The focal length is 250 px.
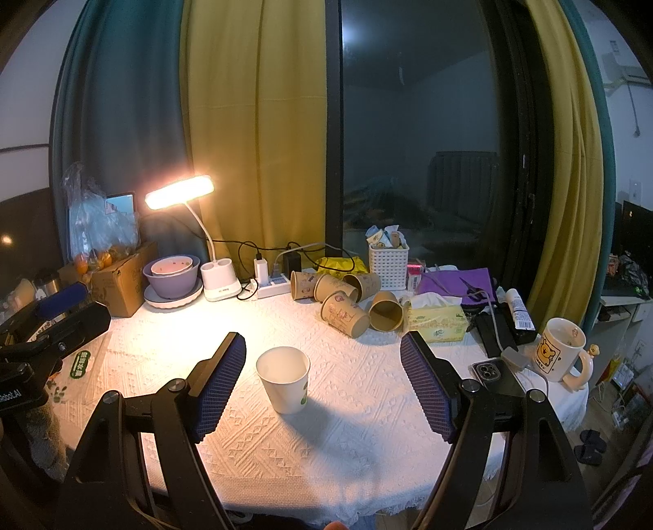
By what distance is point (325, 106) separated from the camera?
508 millimetres

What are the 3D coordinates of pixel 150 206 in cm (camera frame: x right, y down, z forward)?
(-37.1, -12.8, 43.3)

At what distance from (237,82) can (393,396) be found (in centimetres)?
75.6

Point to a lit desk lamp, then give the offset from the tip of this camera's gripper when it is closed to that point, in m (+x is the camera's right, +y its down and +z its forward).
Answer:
(180, 196), offset (-0.300, -0.184, 0.318)

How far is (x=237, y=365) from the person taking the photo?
9.7 centimetres

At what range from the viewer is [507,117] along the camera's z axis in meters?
0.754

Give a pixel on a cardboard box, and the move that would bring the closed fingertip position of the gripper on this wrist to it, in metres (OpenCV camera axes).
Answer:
(118, 281), offset (-0.486, -0.001, 0.319)

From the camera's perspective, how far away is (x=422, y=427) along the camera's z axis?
0.273m

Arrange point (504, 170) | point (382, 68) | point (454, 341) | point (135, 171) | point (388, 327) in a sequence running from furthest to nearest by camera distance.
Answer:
point (504, 170) > point (382, 68) > point (135, 171) > point (388, 327) > point (454, 341)

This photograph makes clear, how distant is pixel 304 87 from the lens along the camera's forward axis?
475 millimetres

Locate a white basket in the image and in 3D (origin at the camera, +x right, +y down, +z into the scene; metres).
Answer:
[388,261], at (0.165, -0.014, 0.628)

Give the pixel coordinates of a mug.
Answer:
(561, 355)

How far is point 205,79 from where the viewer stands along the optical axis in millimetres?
432

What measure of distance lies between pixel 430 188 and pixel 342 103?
0.459 m

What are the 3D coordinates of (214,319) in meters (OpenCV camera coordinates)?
(-0.252, 0.121, 0.532)

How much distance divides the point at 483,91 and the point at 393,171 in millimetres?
693

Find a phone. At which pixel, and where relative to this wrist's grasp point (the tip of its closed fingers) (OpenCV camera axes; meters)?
(490,371), offset (0.282, 0.142, 0.200)

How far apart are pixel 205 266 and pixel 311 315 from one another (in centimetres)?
32.6

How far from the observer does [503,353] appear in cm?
35.2

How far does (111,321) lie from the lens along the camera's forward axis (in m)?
0.461

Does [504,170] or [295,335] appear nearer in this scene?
[295,335]

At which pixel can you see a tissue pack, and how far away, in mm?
(437, 318), 430 mm

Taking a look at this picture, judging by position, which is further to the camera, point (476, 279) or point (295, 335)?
point (476, 279)
